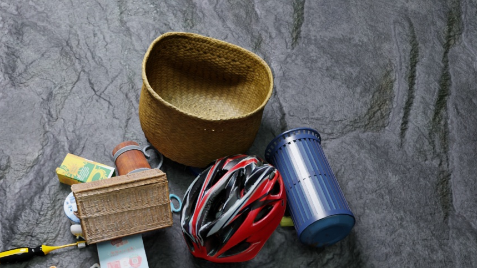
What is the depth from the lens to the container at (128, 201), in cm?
105.0
